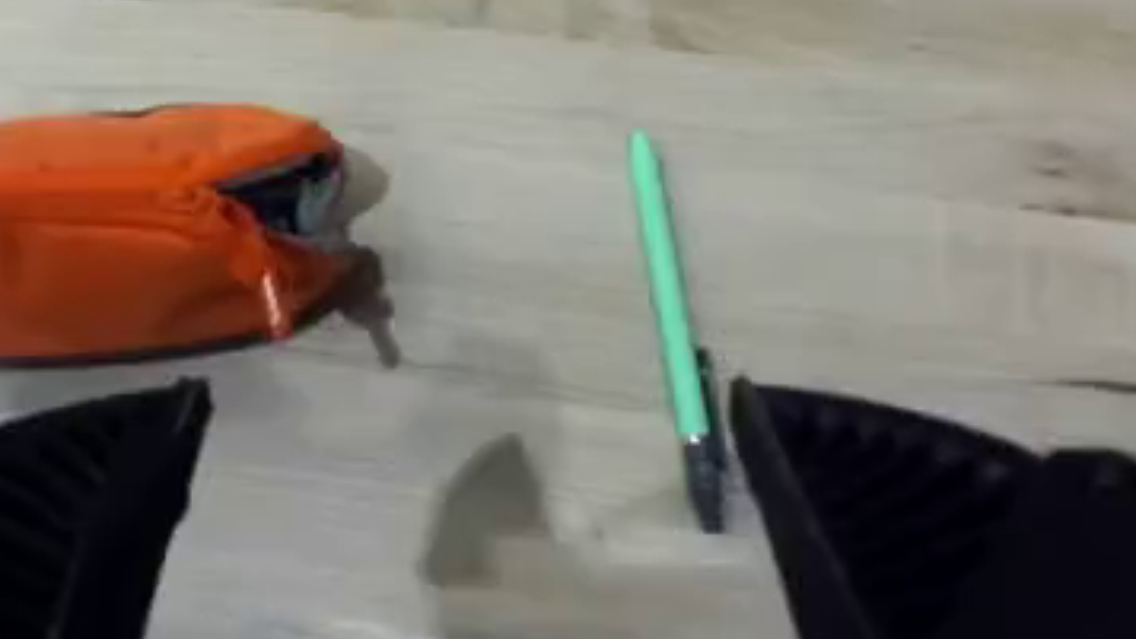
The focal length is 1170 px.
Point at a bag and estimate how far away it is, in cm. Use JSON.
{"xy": [109, 236], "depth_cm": 36.3}
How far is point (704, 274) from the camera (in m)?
0.421
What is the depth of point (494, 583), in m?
0.412
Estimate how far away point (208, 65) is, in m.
0.459
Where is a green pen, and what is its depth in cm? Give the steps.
Location: (688, 386)
Edges: (644, 136), (713, 533)
Span in pixels = √((713 - 644)² + (533 - 136)²) = 403 px
Actual span ≈ 14.4 cm
Depth = focal length · actual span / span in pixels = 1170 · 14.4 / 403 = 41.8 cm
